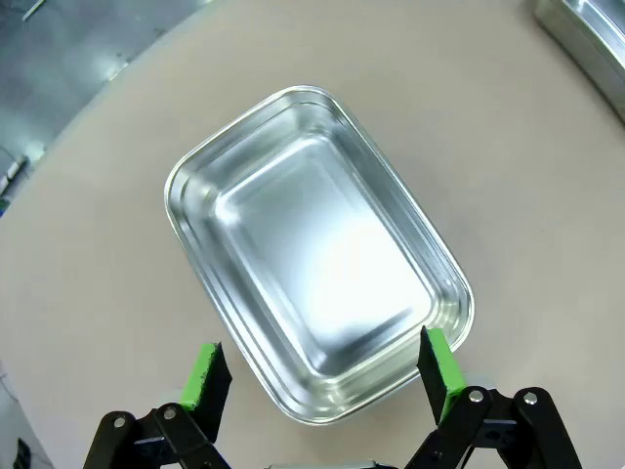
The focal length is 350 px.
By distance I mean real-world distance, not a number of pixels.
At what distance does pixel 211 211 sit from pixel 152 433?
18.9 centimetres

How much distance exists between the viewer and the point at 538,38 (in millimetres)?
244

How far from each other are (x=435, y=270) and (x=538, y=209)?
100 mm

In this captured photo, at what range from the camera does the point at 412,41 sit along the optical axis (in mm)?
259

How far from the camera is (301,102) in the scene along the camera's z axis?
0.220 m

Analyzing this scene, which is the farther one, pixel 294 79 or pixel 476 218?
pixel 294 79

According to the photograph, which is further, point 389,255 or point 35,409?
point 35,409

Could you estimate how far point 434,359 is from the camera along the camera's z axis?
116mm

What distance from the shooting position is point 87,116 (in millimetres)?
298

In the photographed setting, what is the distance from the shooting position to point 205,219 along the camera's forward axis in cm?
24.8

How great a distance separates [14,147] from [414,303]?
7.292ft

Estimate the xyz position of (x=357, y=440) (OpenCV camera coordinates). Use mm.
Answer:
(33, 145, 227)

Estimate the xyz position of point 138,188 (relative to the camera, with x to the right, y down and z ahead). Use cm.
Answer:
(-14.9, -4.4, 27.6)

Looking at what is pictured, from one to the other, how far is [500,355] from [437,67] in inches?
8.96

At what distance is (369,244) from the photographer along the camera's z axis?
24.3 centimetres

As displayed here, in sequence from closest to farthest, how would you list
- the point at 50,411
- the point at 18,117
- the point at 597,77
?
1. the point at 597,77
2. the point at 50,411
3. the point at 18,117

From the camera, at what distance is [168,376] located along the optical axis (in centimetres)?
25.2

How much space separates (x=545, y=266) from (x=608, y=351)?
0.101 meters

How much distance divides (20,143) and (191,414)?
2.174 meters

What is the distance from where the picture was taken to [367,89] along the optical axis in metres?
0.259

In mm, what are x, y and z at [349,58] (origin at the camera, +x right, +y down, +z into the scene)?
(30, -149, 265)

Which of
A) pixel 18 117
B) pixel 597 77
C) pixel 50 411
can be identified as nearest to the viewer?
pixel 597 77

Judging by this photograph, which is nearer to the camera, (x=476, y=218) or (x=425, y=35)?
(x=476, y=218)
